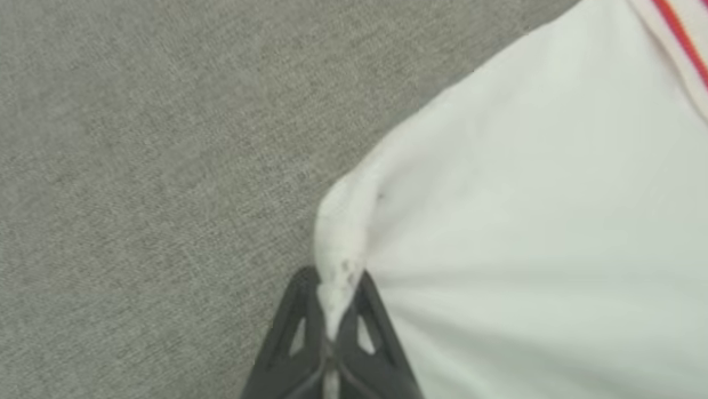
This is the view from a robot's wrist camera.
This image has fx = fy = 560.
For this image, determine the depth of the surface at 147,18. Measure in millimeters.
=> 192 millimeters
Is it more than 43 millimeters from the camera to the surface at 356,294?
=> yes
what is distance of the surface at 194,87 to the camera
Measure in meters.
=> 0.180 meters
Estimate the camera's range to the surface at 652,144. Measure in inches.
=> 5.9 inches
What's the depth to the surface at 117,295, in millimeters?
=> 161 millimeters
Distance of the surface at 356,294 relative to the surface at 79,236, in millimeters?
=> 113 millimeters
